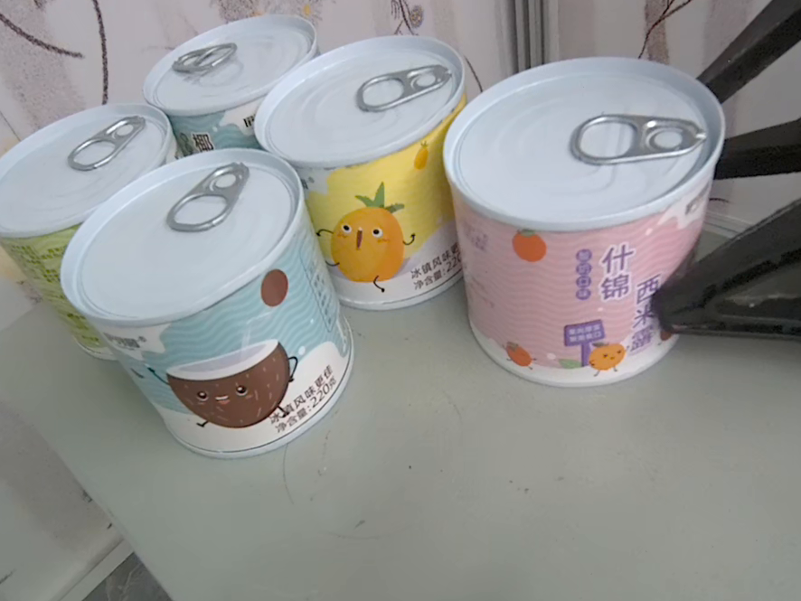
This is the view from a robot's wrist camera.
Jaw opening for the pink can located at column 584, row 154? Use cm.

6.6 centimeters.

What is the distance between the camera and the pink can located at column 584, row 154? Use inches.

6.5 inches.

